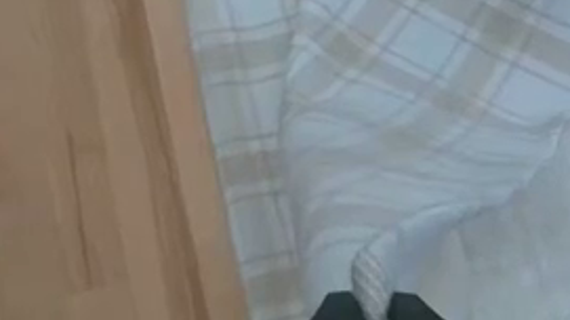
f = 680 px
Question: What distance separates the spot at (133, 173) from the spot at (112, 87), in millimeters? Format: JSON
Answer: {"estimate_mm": 67}

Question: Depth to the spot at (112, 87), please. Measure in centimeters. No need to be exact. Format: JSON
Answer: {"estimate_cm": 48}

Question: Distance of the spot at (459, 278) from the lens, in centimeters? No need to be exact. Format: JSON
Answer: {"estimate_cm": 40}

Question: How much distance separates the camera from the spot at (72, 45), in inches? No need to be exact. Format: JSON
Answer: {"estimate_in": 20}

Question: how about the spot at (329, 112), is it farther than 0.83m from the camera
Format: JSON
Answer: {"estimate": false}

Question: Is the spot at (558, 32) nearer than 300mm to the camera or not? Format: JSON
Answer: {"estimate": false}

